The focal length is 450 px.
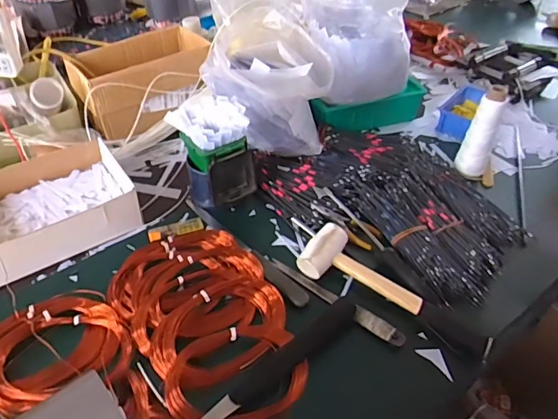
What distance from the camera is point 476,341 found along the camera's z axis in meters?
0.60

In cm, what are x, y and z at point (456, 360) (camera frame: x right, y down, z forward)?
(22.1, 18.8, 59.5)

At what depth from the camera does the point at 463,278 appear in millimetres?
655

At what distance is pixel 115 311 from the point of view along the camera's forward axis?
59.8cm

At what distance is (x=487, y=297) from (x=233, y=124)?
0.44 m

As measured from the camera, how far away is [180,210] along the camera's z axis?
0.77 m

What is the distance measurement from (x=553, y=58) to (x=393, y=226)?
3.141 ft

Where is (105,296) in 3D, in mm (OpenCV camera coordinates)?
(-239, 118, 616)

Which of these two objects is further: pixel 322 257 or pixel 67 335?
pixel 322 257

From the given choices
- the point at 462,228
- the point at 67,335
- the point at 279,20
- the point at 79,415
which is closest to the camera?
the point at 79,415

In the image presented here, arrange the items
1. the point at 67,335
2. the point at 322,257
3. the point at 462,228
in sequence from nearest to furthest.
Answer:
the point at 67,335 → the point at 322,257 → the point at 462,228

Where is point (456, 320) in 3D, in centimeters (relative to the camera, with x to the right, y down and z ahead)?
(23.1, 14.4, 61.6)

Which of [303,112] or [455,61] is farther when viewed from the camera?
[455,61]

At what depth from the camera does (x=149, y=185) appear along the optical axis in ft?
2.69

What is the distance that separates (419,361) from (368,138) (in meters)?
0.47

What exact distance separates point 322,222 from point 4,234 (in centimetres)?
49.0

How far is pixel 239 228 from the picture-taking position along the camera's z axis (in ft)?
2.44

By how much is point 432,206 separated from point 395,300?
0.20m

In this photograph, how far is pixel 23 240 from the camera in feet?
2.08

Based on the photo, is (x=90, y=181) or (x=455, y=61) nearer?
(x=90, y=181)

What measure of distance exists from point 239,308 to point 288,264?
4.48 inches

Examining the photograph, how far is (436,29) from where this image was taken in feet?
4.22

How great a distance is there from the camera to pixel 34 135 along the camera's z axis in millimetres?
819
